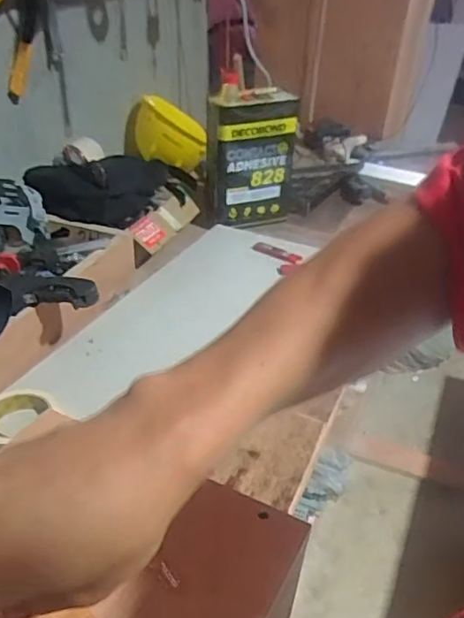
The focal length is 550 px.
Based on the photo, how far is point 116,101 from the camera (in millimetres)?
1441

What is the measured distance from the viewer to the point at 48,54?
3.914ft

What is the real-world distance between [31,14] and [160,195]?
413mm

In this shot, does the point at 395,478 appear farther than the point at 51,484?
Yes

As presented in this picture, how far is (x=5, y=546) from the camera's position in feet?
0.69

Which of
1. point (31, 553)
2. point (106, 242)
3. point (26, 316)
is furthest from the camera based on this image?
point (106, 242)

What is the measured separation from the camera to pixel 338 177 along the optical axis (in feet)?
4.78

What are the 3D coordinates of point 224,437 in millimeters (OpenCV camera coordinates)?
(-4, 60, 247)

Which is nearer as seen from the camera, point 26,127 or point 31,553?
point 31,553

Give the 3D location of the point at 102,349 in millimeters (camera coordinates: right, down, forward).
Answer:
(-198, 65, 818)

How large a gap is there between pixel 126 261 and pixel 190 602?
2.429 ft

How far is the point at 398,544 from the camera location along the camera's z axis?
1.49m

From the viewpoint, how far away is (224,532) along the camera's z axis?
1.223 ft

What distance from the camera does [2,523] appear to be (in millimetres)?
215

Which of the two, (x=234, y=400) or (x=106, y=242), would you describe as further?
(x=106, y=242)

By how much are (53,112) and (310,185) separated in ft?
2.00

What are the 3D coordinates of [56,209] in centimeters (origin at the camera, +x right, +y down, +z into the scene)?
(-32.4, -17.4, 102.3)

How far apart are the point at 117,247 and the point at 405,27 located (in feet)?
4.27

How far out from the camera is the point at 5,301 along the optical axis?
69.1cm

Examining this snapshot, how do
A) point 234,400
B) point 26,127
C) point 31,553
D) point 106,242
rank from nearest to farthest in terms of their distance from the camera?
point 31,553
point 234,400
point 106,242
point 26,127

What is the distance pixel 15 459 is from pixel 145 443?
63 millimetres

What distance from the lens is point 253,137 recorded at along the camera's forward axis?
1155mm

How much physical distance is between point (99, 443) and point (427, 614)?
1.55m
